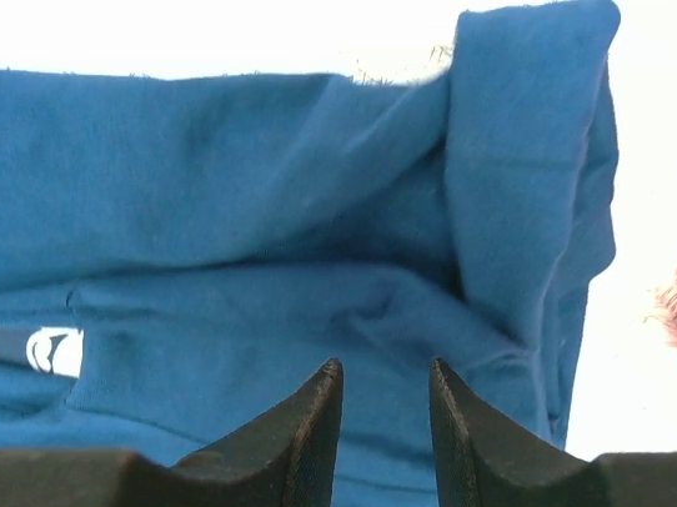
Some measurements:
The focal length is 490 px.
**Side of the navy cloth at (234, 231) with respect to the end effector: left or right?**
Left, that's it.

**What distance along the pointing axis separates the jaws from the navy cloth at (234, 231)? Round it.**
Roughly 3 cm.

